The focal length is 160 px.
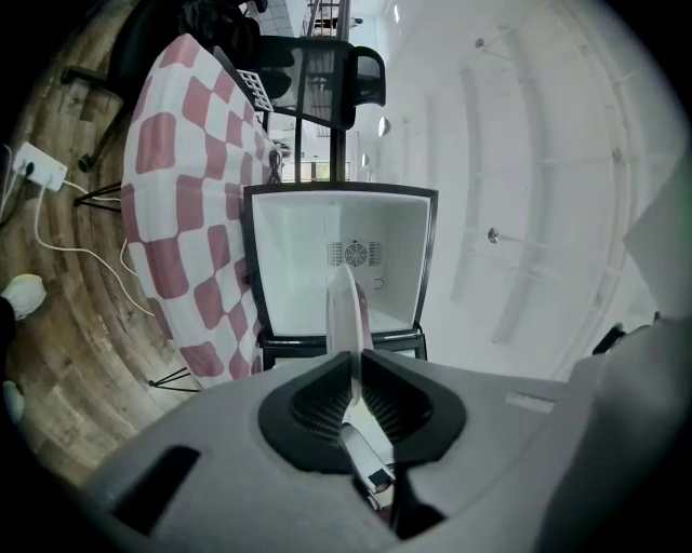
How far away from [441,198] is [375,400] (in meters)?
4.493

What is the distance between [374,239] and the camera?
1.987 ft

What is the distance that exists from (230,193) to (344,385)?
1.411 feet

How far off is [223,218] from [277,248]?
0.697 ft

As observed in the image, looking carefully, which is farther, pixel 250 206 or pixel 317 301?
pixel 317 301

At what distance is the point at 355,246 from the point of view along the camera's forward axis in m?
0.606

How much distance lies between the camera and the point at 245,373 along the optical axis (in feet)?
1.121

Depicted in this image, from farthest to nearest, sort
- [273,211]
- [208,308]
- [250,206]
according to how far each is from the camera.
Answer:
[273,211] → [250,206] → [208,308]

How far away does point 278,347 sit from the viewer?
1.391ft

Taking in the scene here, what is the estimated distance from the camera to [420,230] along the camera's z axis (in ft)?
1.365

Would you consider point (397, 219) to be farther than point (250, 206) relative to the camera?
Yes

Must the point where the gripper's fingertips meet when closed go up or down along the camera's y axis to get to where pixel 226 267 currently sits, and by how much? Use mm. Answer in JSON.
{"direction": "up", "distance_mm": 71}

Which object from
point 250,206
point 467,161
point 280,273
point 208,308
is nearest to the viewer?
point 208,308

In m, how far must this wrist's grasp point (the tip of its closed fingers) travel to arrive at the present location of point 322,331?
0.393

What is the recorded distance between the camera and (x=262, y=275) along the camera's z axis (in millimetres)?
395

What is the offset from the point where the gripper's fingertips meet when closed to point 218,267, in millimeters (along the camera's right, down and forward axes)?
(-275, -70, 173)

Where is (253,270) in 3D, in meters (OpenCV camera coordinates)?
(-0.248, -0.013, 0.390)

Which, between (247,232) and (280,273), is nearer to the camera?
(247,232)

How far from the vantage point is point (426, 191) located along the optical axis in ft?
1.187

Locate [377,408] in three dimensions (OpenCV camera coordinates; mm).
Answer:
(18, 82, 82)

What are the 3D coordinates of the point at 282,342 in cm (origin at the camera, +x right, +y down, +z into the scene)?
(-19.4, 19.9, 44.0)

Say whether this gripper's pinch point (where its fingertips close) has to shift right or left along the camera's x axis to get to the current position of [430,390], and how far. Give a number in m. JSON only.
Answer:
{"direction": "right", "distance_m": 0.027}

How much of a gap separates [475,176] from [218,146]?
13.168 feet

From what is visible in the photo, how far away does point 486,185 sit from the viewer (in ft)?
7.629

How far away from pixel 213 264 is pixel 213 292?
2.17 inches

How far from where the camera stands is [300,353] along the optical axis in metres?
0.418

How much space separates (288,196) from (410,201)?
30.4cm
